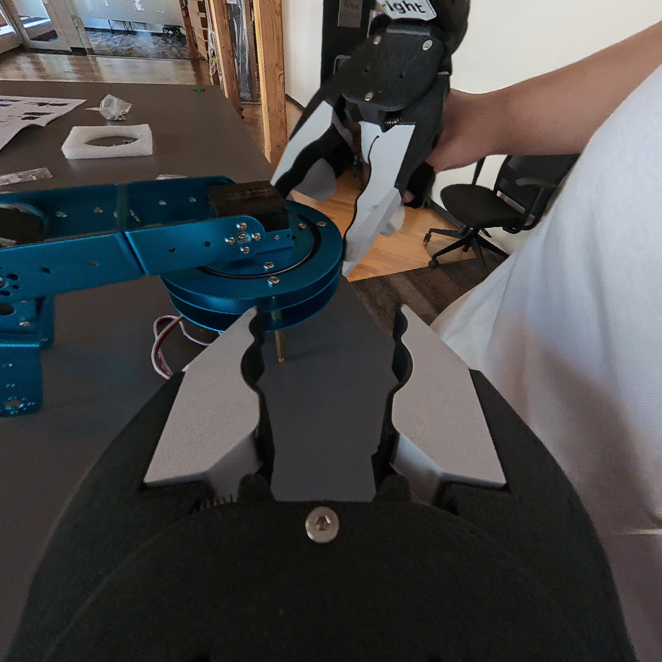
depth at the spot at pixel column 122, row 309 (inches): 9.1
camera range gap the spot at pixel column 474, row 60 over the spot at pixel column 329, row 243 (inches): 75.0
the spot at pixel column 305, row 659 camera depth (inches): 1.5
